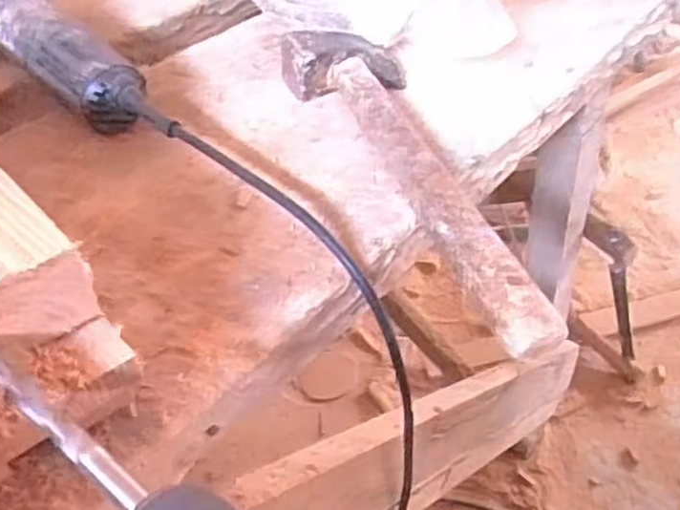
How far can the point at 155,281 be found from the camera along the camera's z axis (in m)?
0.429

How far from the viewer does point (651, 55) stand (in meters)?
1.921

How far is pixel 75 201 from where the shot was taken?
486mm

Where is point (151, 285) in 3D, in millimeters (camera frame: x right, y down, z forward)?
(-108, 17, 427)

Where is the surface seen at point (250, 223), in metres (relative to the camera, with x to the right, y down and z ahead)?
(-0.056, -0.020, 0.468)

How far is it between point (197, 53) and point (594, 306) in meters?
0.918

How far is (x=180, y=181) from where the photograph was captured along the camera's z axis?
502mm

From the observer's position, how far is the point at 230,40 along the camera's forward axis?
666mm

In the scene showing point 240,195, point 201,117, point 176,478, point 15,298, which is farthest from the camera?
point 201,117

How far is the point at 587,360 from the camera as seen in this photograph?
4.047 feet

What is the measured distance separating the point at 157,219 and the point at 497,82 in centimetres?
29.3

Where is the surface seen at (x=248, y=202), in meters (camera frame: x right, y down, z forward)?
(-0.059, -0.034, 0.481)

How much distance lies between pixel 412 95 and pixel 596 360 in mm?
811

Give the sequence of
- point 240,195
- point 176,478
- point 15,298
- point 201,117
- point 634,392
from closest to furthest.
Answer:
1. point 15,298
2. point 176,478
3. point 240,195
4. point 201,117
5. point 634,392

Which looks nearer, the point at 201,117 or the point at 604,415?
the point at 201,117

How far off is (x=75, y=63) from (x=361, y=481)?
0.358 m

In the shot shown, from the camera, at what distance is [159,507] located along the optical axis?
227 mm

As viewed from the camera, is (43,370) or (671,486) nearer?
(43,370)

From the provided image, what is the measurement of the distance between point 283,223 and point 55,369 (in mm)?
195

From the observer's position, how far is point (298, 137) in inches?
21.03

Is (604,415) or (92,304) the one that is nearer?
(92,304)

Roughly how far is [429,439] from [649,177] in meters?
1.188

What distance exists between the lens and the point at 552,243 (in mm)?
770
